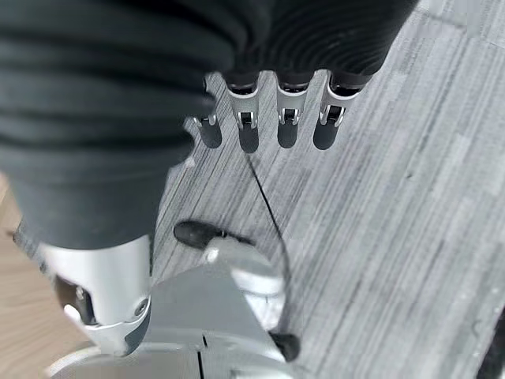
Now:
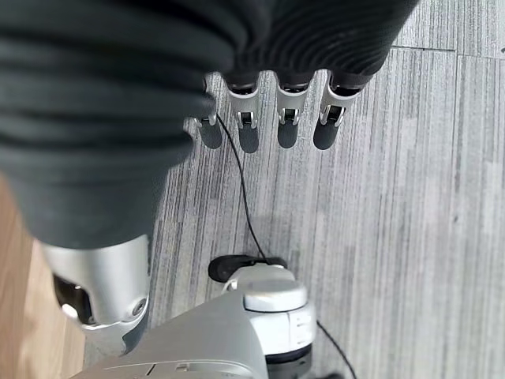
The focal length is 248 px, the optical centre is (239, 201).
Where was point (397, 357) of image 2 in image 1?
[312, 276]
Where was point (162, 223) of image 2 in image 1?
hidden
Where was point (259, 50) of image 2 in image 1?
on the gripper
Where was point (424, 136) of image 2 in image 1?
[409, 92]
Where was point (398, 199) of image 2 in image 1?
[365, 140]
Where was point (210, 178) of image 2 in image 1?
hidden
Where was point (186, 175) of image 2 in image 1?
hidden
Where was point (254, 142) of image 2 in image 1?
on the gripper
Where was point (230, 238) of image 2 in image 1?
hidden
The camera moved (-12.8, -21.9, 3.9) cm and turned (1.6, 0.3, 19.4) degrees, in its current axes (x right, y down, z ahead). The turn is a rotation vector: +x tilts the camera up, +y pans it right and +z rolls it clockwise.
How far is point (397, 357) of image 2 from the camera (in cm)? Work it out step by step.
In image 1: (312, 276)
Lens distortion: small
Corrected for the turn = (312, 276) rotated by (-1.6, -0.3, -19.4) degrees = (333, 255)
Parallax in y = 255 - 357 = -102 px
Pixels from centre = 255 - 201 = 54 px
Depth = (focal length * move down - pixels from centre * move ahead) / parallax = (248 * (-21.9) - 54 * 3.9) / (-102) = (-5431.2 - 210.6) / (-102) = -5641.8 / (-102) = 55.3 cm
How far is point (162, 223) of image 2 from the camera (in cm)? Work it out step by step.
In image 1: hidden, so can't triangulate
Estimated depth: about 61.4 cm
